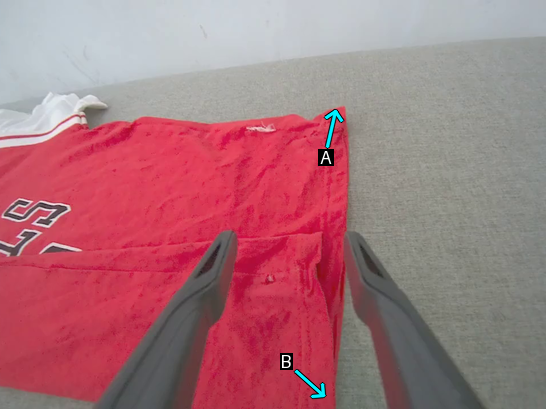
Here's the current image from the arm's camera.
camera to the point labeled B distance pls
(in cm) About 13.7 cm
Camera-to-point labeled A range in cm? About 24.7 cm
